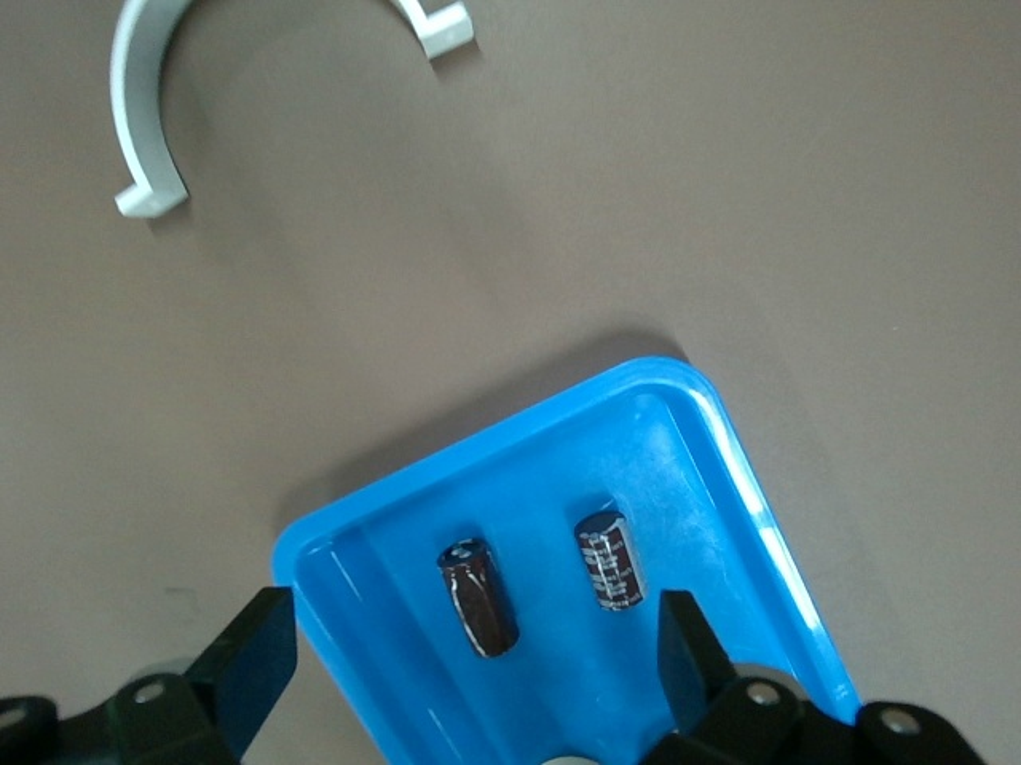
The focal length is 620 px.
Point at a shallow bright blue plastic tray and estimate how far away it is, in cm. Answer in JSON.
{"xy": [640, 437], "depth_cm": 34.2}
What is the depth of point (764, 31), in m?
0.295
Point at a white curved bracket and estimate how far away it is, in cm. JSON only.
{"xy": [130, 72], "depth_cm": 29.9}
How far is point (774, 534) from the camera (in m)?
0.316
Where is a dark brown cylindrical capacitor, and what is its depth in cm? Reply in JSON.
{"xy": [466, 564], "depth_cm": 33.9}
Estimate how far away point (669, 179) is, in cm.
31.3
